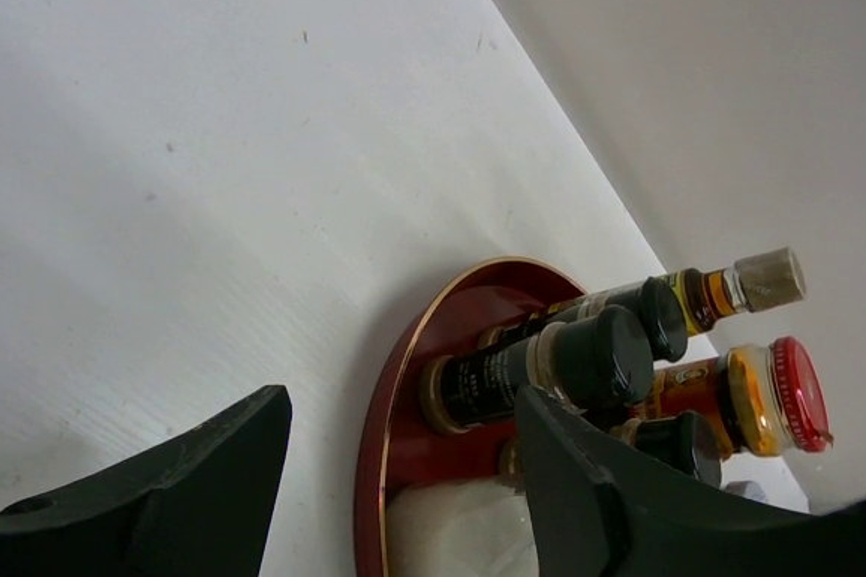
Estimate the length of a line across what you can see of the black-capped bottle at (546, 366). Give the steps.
Real size: about 10.8 cm
Edge pixels: (419, 389), (650, 349)
Size in the image = sqrt((650 - 419)^2 + (389 - 349)^2) = 234 px
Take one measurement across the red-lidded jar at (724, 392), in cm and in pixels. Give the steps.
Real size: about 5.4 cm
Edge pixels: (718, 358), (737, 452)
Size in the image = sqrt((737 - 718)^2 + (452 - 358)^2) = 96 px
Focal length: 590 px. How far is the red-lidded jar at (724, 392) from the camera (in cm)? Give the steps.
Distance = focal length * real size / size in the image = 590 * 5.4 / 96 = 33.2 cm
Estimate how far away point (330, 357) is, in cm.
26.1
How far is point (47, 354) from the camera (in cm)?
18.0
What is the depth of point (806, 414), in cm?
30.8
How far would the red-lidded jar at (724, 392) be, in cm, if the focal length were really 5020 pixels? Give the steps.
Distance = focal length * real size / size in the image = 5020 * 5.4 / 96 = 282.4 cm
